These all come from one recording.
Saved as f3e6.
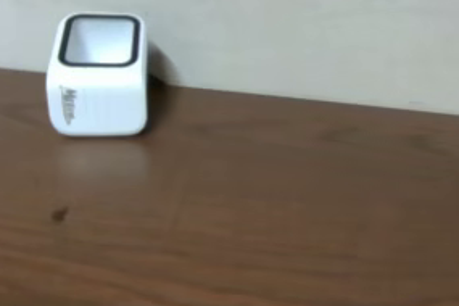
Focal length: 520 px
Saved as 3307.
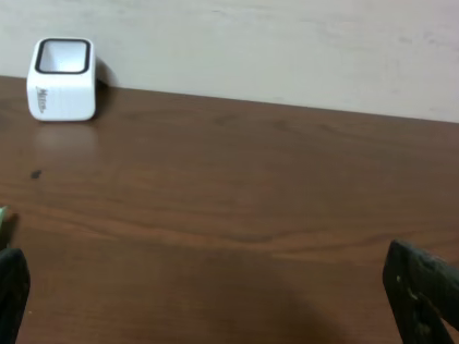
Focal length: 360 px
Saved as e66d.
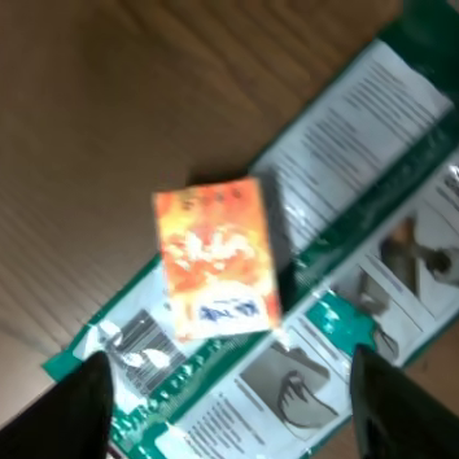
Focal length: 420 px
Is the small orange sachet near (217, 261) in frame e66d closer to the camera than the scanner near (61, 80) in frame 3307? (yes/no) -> Yes
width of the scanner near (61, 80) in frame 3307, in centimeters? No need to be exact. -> 9cm
